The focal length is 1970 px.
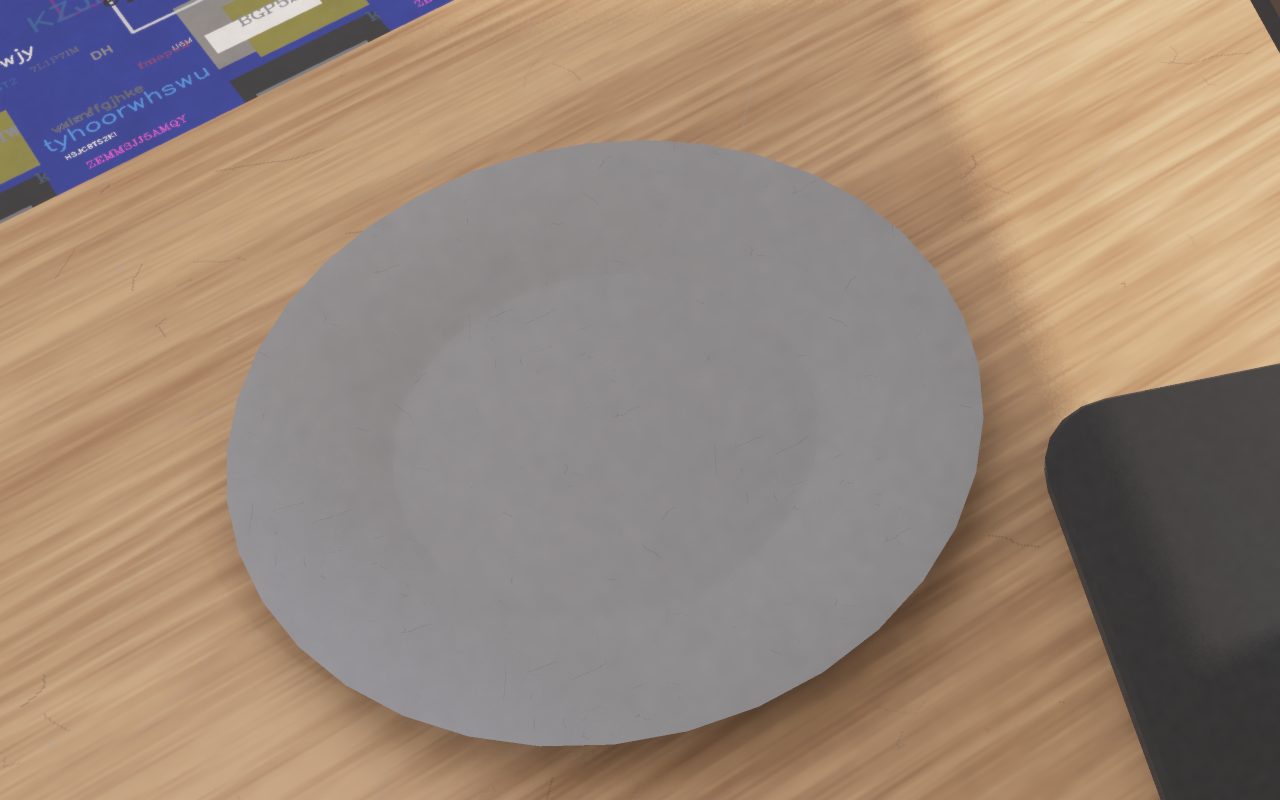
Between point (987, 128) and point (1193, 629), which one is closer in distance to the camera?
point (1193, 629)

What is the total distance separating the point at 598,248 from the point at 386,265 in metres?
0.073

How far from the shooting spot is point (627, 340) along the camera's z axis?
0.657 metres

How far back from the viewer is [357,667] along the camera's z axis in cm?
57.5

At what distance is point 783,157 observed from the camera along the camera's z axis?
27.82 inches

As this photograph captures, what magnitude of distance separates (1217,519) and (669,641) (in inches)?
6.48

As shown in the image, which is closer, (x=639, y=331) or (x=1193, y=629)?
(x=1193, y=629)

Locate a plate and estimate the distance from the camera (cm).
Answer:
(604, 443), 63.1 cm

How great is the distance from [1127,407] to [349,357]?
252mm

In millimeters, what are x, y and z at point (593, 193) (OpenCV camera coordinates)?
(-16, -72, 688)

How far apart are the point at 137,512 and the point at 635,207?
196mm

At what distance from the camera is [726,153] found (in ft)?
2.253

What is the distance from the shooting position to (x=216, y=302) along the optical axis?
27.37 inches

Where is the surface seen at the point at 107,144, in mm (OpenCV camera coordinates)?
(-454, -218, 1682)

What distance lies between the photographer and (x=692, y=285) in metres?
0.668

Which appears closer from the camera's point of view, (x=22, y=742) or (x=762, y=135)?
(x=22, y=742)

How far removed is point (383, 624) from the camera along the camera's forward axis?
58.8 centimetres

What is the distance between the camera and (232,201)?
726mm
